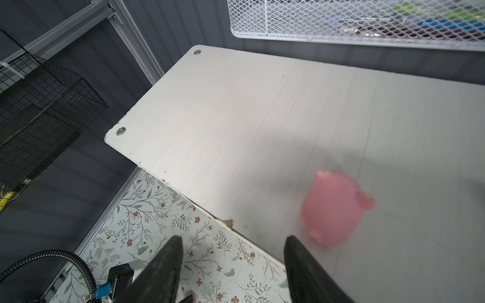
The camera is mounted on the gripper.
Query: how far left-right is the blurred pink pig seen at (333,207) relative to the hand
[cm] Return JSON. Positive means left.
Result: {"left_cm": -6.0}
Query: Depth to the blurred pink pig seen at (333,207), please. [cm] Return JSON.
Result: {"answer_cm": 10.0}
